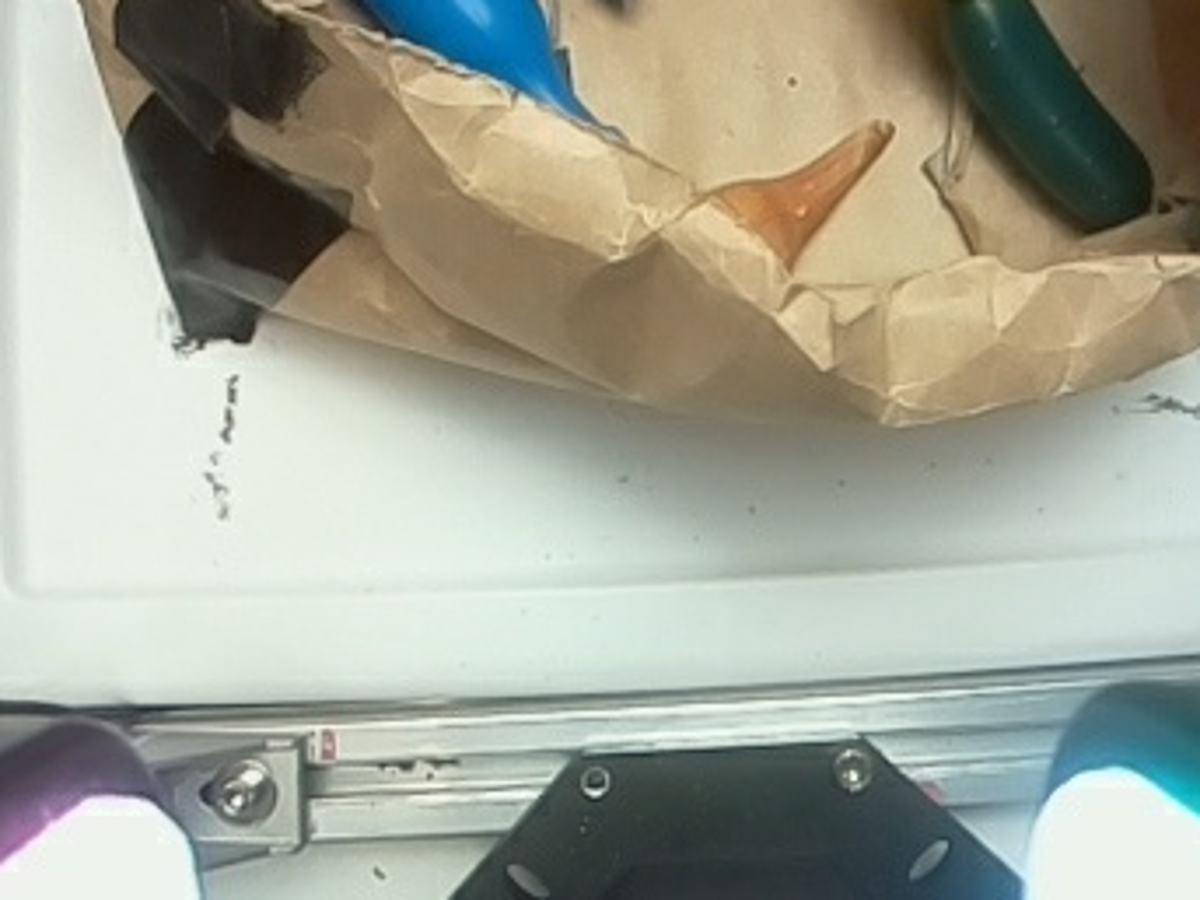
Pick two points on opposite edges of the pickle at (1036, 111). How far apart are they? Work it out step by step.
True span ≈ 2.6 cm
Endpoints: (992, 143), (1084, 78)
Span in the image = sqrt((1084 - 992)^2 + (143 - 78)^2) = 113 px
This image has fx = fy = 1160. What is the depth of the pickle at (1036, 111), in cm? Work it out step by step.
Distance = focal length * true span / span in the image = 1160 * 2.6 / 113 = 26.7 cm
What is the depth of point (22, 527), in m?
0.303
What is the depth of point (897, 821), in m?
0.256
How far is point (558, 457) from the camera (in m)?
0.300
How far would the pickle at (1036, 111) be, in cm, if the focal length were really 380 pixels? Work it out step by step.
Distance = focal length * true span / span in the image = 380 * 2.6 / 113 = 8.7 cm
